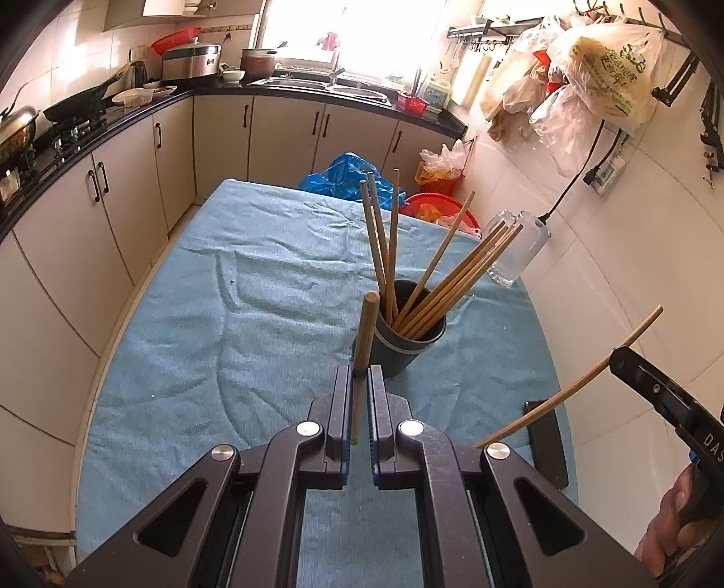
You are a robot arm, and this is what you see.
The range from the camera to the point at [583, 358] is 47.7 centimeters.
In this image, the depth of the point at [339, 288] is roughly 41.1 centimeters.
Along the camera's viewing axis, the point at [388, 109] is 111.2 centimeters out.
